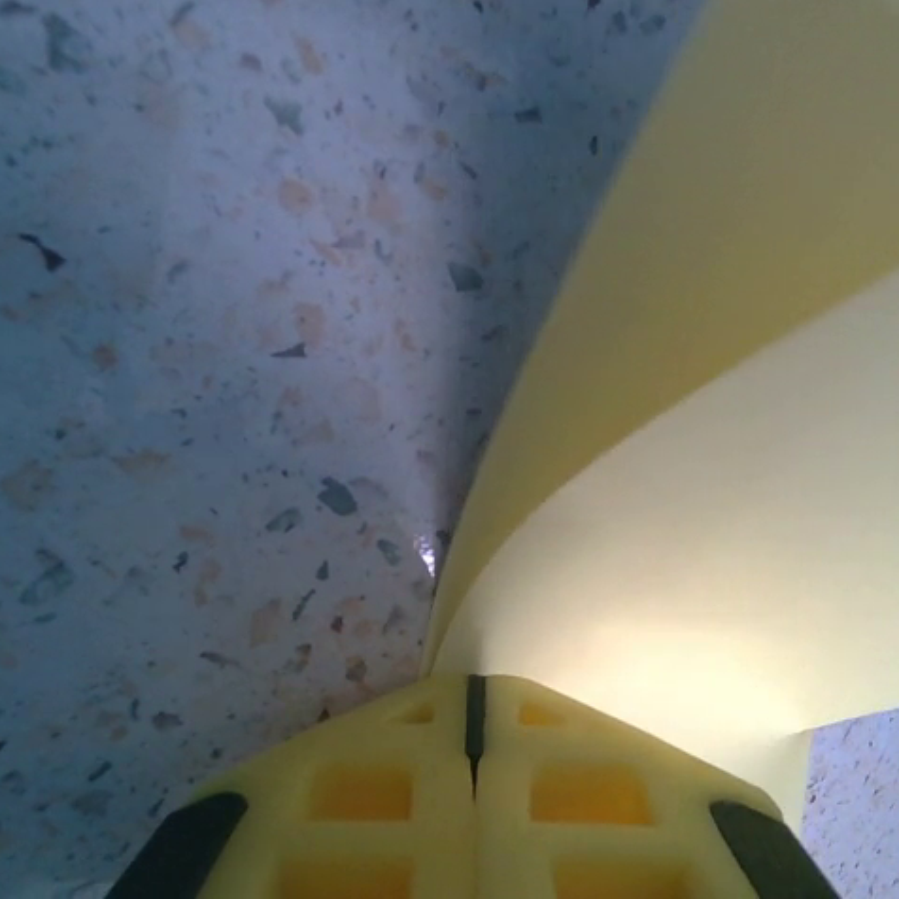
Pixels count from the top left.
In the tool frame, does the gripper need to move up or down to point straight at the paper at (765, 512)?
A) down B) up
B
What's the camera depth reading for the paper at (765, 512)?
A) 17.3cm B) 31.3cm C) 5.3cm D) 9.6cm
D
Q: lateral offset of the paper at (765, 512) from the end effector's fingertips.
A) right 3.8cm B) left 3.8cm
A
